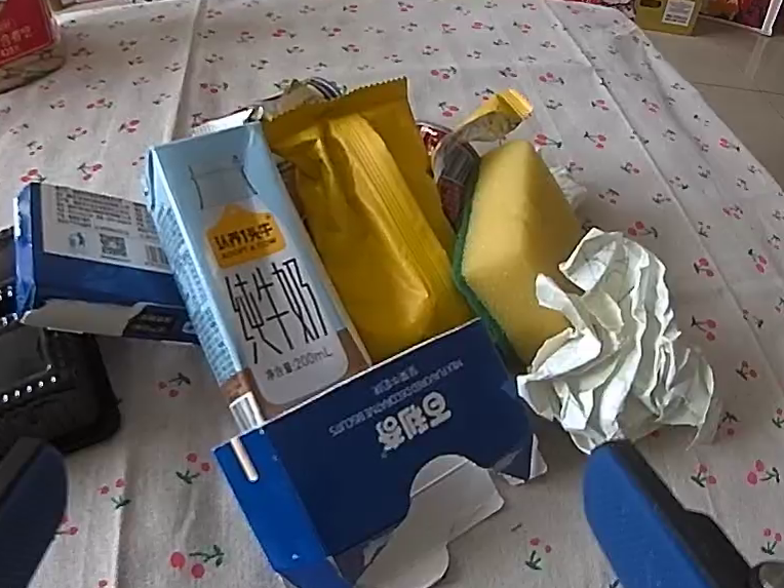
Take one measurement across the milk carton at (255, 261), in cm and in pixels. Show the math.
Real span ≈ 5.2 cm
Edge pixels: (181, 296), (310, 237)
Apparent span = √((310 - 181)² + (296 - 237)²) = 142 px
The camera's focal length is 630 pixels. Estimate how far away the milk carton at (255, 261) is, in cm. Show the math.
Distance from the camera = focal length · real span / apparent span = 630 · 5.2 / 142 = 23.1 cm
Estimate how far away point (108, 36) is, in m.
0.46
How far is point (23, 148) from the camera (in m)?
0.36
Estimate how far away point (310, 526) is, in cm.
18.0
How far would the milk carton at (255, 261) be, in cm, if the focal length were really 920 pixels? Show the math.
Distance from the camera = focal length · real span / apparent span = 920 · 5.2 / 142 = 33.7 cm
